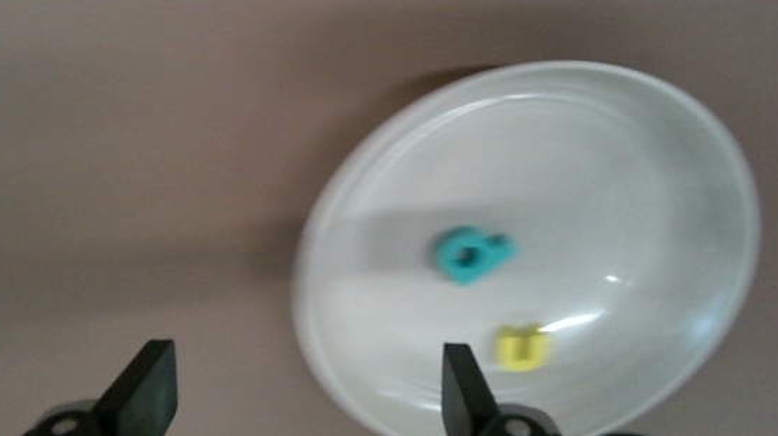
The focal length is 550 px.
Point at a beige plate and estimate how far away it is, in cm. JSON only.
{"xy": [629, 162], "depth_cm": 23.6}
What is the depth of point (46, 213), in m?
0.236
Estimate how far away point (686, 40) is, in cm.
22.5
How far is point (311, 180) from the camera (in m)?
0.238
